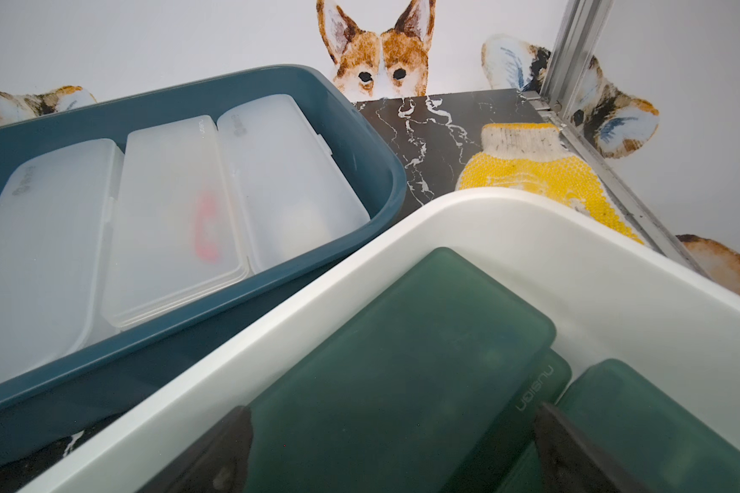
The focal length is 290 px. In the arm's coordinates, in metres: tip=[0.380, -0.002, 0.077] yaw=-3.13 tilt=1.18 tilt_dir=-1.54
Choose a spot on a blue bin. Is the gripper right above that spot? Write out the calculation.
Blue bin: at (98, 382)
Going straight down, the gripper lands at: (394, 421)
Error right in the picture ≈ -0.127 m
Error up in the picture ≈ 0.016 m
Picture right, in the arm's axes = (cos(yaw), sin(yaw)) = (cos(-3.13), sin(-3.13)) = (-1.000, -0.012)
Picture up, in the arm's axes = (-sin(yaw), cos(yaw)) = (0.012, -1.000)
Move = error right × picture right + error up × picture up = -0.127 × (-1.000, -0.012) + 0.016 × (0.012, -1.000) = (0.127, -0.014) m
Target = tip + move = (0.380, -0.002) + (0.127, -0.014) = (0.507, -0.016) m
Distance to move = √(0.127² + (-0.014)²) = 0.128 m
Lined up (within 0.02 m)? 0.128 ≥ 0.02, so no
